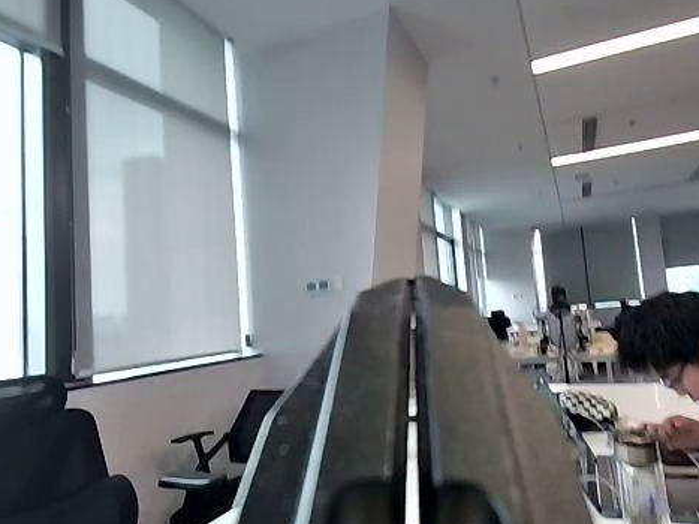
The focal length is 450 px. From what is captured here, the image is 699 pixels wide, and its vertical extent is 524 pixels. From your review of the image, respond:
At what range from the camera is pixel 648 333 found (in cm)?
93.3

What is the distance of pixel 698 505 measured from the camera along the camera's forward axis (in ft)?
2.476

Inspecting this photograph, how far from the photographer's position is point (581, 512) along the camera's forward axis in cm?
5.2

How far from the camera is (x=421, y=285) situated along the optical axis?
84 mm

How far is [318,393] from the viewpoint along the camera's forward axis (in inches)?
2.59

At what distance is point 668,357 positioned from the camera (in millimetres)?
903

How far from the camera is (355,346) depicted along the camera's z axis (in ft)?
0.233

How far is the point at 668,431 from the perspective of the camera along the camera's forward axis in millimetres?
1030

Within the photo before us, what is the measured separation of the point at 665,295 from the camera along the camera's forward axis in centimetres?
95.7
